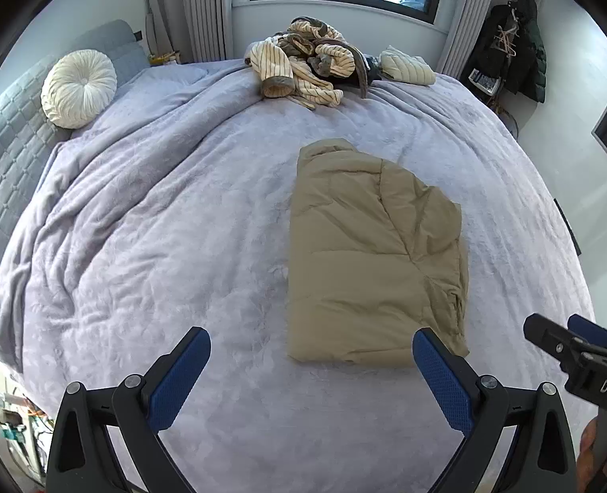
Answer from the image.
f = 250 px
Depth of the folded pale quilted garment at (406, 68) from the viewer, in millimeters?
823 millimetres
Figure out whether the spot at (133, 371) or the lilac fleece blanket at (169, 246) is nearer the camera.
The spot at (133, 371)
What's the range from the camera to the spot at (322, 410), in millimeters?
266 millimetres
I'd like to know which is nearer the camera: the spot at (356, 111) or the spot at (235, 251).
The spot at (235, 251)
